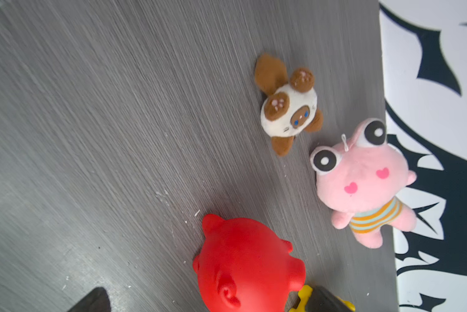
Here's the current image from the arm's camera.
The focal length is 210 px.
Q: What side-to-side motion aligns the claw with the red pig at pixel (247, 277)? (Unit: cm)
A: That's 3.9 cm to the right.
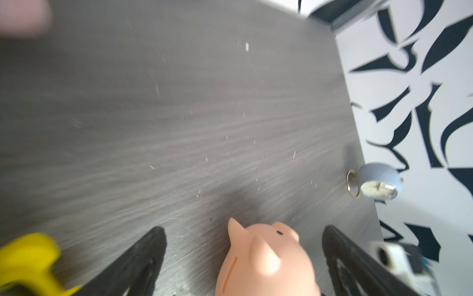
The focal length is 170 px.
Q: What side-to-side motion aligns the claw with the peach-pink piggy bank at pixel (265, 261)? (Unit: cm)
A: That's 2.3 cm to the right.
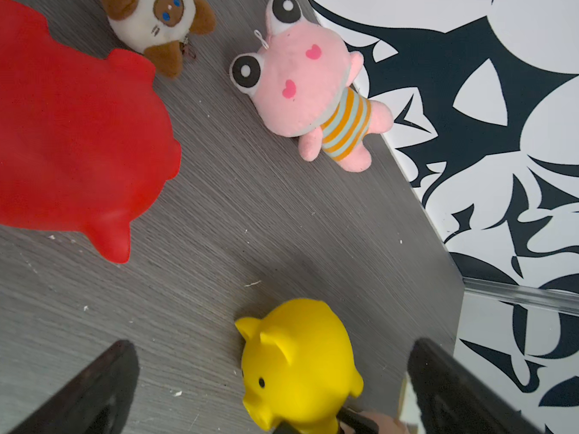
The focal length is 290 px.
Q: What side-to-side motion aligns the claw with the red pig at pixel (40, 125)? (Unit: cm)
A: That's 10.3 cm to the left.
